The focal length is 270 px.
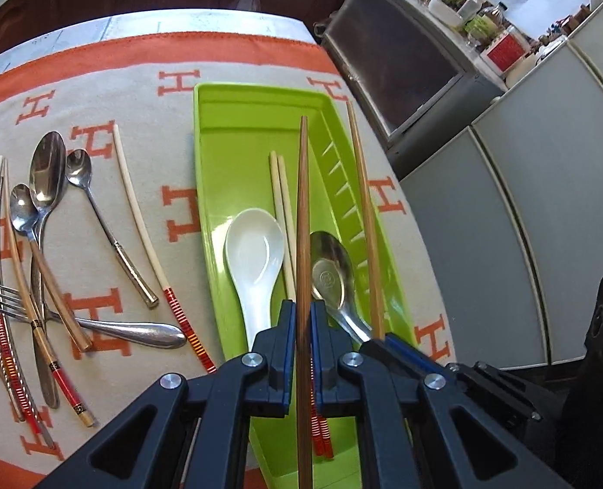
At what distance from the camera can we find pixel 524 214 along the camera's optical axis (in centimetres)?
38.6

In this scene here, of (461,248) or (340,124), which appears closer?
(340,124)

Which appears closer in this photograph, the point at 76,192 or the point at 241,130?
the point at 76,192

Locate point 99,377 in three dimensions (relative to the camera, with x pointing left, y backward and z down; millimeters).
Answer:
(131, -119, 88)

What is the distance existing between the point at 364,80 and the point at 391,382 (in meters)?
0.835

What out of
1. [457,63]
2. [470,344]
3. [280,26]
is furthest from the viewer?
[470,344]

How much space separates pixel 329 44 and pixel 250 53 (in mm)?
721

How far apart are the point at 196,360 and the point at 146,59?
1.001 ft

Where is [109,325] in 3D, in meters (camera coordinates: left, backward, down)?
(0.122, -0.133, 0.053)

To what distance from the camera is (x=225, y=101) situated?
18.4 centimetres

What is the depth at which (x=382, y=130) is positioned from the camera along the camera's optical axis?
0.657 m

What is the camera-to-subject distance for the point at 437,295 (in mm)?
240

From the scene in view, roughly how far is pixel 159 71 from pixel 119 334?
0.253 m

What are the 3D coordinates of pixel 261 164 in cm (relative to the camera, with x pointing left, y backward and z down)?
(3.3, -21.2, -6.6)

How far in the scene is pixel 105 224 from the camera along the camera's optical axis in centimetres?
15.0

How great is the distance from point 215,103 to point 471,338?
66.8 centimetres

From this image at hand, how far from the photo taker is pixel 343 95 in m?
0.291

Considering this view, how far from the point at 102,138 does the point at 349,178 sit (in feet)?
0.701

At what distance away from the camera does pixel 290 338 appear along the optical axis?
94 millimetres

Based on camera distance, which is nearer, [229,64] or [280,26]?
[229,64]

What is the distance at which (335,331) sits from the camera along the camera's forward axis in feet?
0.328

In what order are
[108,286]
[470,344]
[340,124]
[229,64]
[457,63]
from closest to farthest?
1. [108,286]
2. [340,124]
3. [229,64]
4. [457,63]
5. [470,344]

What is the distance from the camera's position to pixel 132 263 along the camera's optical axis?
0.153m
